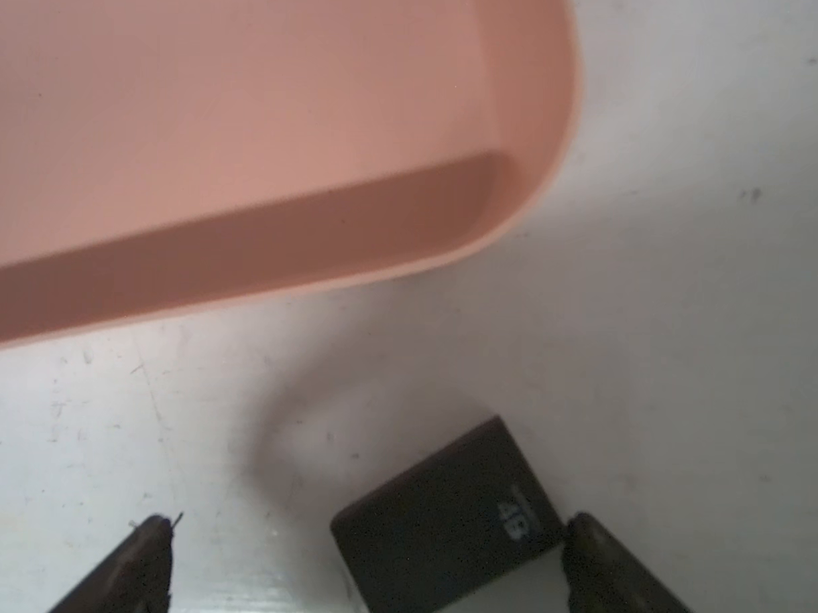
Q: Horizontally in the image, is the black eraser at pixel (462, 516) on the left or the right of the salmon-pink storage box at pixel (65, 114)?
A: right
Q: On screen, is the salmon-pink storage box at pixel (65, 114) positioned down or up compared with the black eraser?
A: up
